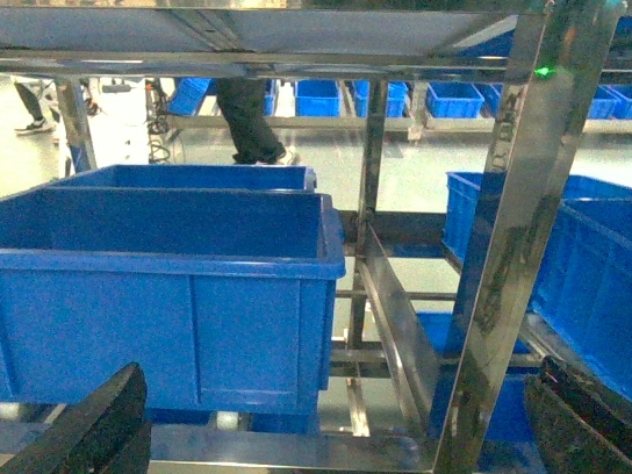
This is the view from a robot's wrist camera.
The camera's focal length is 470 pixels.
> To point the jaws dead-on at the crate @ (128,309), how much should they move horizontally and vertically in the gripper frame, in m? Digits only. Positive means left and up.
0.168, -0.189
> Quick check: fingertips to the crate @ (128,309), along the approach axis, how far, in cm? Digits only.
27.9
